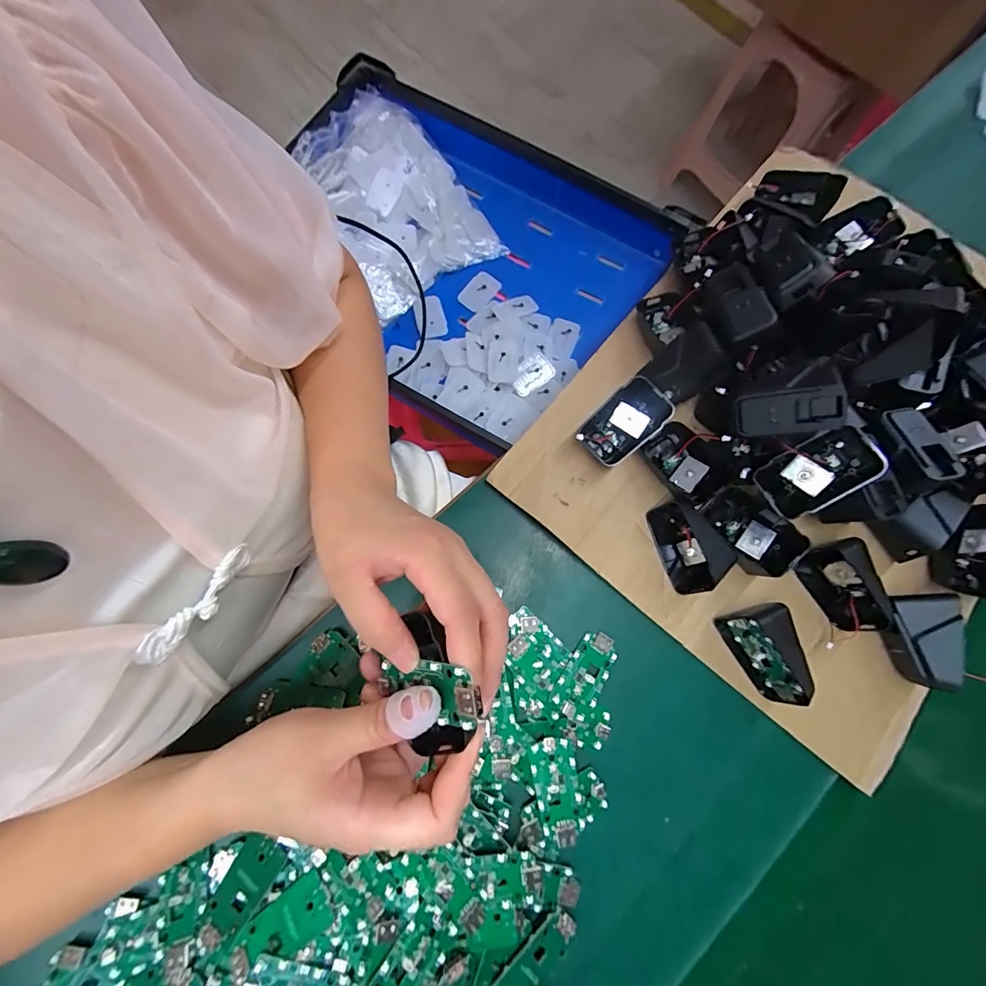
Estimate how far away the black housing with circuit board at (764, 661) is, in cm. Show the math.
Endpoints: (757, 605), (793, 705)
Actual span ≈ 7.9 cm
Apparent span = √((793 − 757)² + (705 − 605)²) = 106 px
Focal length ≈ 430 px
Depth = focal length × actual span ÷ apparent span = 430 × 7.9 ÷ 106 = 32.0 cm
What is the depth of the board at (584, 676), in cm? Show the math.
Endpoints: (605, 633), (565, 718)
Actual span ≈ 7.0 cm
Apparent span = √((605 − 565)² + (718 − 633)²) = 94 px
Depth = focal length × actual span ÷ apparent span = 430 × 7.0 ÷ 94 = 32.0 cm
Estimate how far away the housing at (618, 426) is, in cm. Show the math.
Endpoints: (658, 389), (591, 456)
Actual span ≈ 7.7 cm
Apparent span = √((658 − 591)² + (456 − 389)²) = 95 px
Depth = focal length × actual span ÷ apparent span = 430 × 7.7 ÷ 95 = 34.9 cm
